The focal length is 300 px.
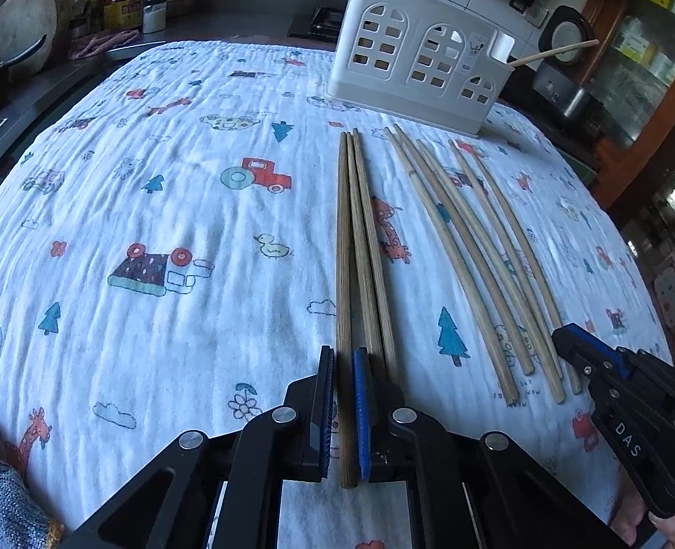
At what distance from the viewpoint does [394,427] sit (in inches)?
2.91

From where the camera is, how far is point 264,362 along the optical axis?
0.121 m

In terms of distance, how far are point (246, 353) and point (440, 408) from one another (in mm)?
92

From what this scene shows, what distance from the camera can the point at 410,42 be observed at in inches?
8.82

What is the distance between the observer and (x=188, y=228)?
0.490 ft

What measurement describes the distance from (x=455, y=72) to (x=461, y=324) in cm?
26.5

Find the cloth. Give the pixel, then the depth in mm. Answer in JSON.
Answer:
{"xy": [146, 220], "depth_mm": 146}

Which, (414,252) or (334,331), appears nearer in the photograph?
(334,331)

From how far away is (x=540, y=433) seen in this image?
12.3cm

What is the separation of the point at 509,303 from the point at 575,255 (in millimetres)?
146

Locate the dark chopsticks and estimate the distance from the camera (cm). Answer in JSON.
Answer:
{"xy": [358, 254], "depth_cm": 16.3}

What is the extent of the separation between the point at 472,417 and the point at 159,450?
0.465 ft

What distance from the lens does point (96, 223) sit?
0.137 metres

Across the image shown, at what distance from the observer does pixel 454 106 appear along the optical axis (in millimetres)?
283

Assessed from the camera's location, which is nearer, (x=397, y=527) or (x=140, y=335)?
(x=397, y=527)

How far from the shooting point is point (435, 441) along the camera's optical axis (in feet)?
0.215

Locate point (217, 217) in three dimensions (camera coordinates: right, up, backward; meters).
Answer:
(-0.067, 0.032, -0.158)

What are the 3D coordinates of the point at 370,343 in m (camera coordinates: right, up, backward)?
(0.015, -0.032, -0.135)

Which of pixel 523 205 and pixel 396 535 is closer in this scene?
pixel 396 535
